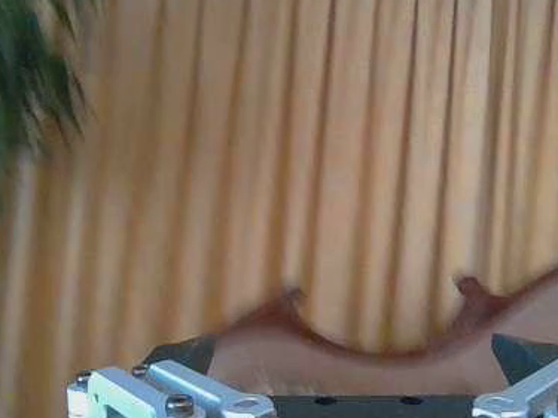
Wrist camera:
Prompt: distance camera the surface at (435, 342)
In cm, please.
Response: Roughly 182.7 centimeters.

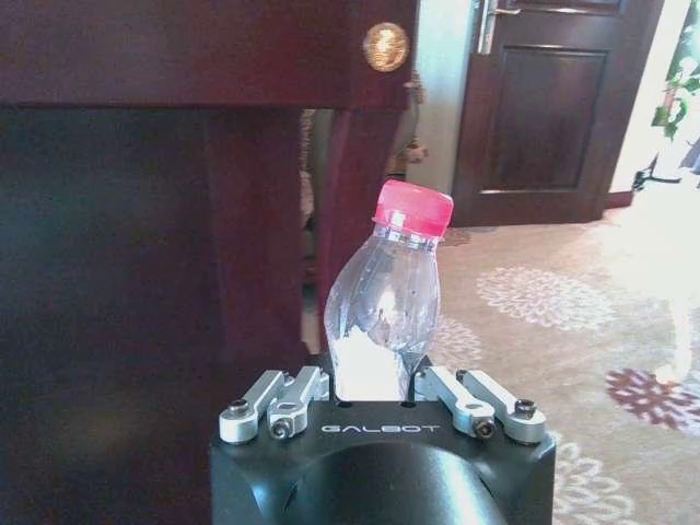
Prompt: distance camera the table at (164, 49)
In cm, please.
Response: Roughly 34.0 centimeters.

